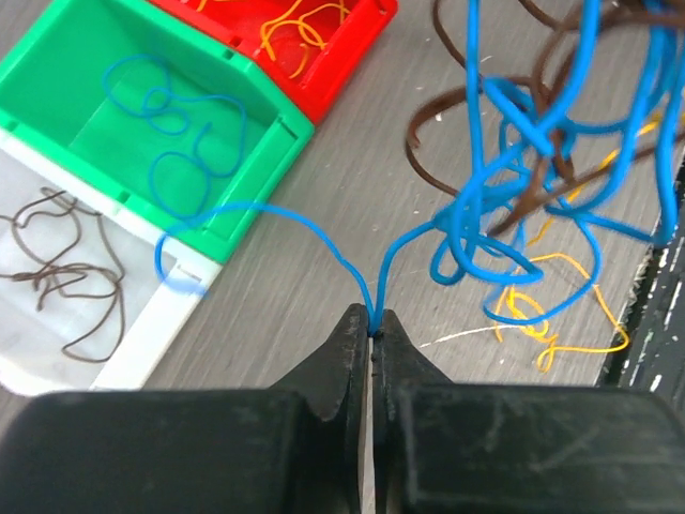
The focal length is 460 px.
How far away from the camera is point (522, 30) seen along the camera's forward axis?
0.375m

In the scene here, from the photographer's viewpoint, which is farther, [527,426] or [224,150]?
[224,150]

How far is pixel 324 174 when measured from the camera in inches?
14.41

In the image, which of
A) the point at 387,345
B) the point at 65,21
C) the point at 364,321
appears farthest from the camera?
the point at 65,21

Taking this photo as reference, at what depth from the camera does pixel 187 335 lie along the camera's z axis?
1.153 feet

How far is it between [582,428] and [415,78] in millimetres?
380

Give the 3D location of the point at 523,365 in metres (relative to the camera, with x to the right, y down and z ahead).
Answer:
(0.133, 0.080, 0.329)

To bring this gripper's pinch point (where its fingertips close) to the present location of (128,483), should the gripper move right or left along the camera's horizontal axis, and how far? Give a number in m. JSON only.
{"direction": "left", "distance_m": 0.023}

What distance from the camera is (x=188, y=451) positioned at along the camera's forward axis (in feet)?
0.107

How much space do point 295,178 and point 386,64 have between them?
121 mm

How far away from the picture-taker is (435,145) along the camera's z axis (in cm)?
36.4

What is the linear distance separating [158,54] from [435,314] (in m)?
0.288

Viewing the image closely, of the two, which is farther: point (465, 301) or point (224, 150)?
point (224, 150)

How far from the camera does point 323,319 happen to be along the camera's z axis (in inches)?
13.61

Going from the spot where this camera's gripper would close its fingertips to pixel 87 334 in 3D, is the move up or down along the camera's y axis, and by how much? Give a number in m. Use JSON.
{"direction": "down", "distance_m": 0.038}

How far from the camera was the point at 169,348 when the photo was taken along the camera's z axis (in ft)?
1.151

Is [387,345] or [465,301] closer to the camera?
[387,345]

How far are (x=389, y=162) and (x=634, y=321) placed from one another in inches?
8.70

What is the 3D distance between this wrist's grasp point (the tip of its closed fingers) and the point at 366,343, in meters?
0.038

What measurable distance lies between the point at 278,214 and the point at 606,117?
27.3cm

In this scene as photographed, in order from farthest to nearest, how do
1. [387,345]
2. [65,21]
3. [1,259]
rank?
[1,259] → [65,21] → [387,345]

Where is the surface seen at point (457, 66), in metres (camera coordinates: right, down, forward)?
(0.095, -0.156, 0.374)

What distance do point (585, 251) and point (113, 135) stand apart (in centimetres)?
38.1

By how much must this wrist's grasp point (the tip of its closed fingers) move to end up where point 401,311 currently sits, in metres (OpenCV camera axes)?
(0.036, 0.021, 0.194)

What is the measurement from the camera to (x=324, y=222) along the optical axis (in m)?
0.359

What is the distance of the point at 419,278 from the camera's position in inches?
13.62

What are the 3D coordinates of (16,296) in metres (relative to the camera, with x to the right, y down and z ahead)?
(-0.240, 0.029, 0.356)
